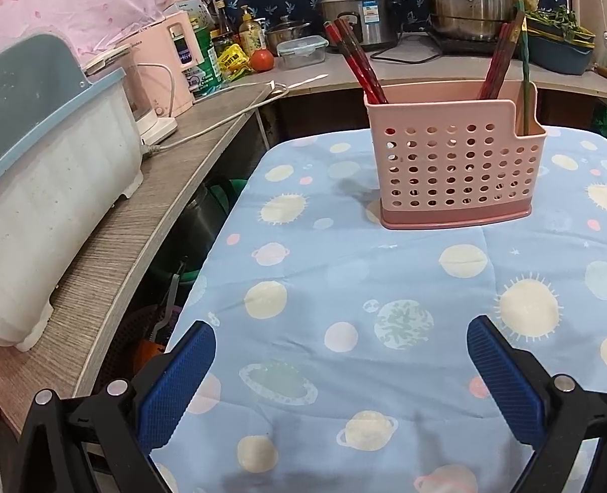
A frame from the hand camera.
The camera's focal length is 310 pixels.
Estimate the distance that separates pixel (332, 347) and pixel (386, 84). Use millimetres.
584

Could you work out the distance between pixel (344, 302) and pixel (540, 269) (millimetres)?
201

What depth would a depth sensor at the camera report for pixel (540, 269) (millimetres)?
239

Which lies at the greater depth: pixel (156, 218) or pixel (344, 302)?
pixel (156, 218)

